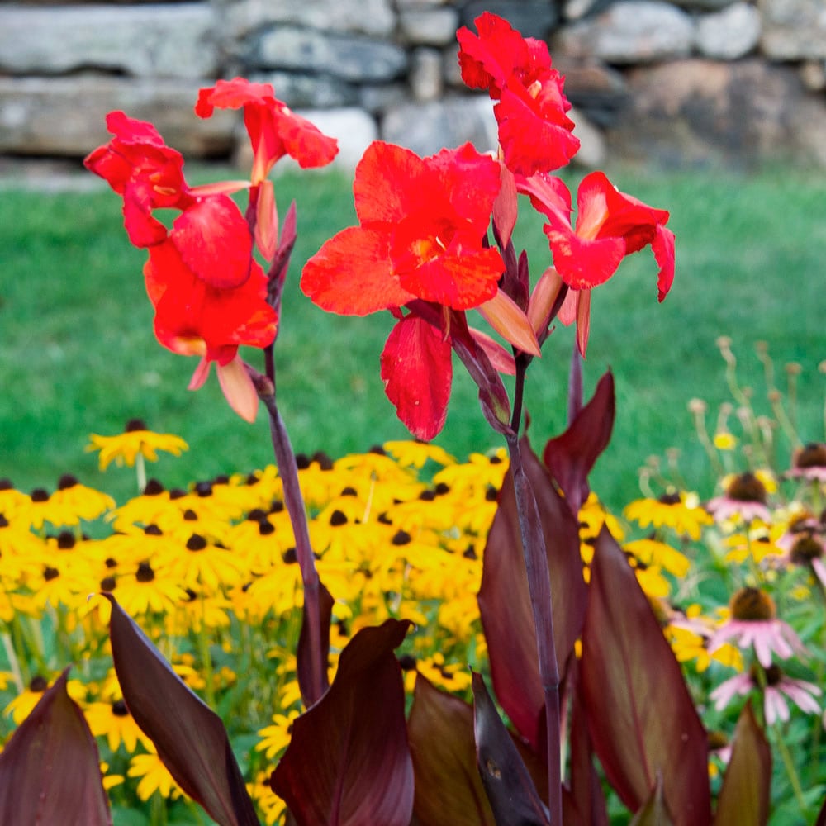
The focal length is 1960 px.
Q1. Report the depth value at the dark burgundy leaf located at (515, 599). Use meters. Tell me briefly.
A1. Approximately 1.42 m.

Q2. Is it the case that the pink coneflower located at (771, 693) lies farther from the camera than the red canna flower located at (191, 258)? Reply YES or NO.
A2. YES

Q3. What depth would a depth sensor at the camera report for the flower stem located at (299, 532), in meters? Tell me briefly.
A3. Around 1.24 m.

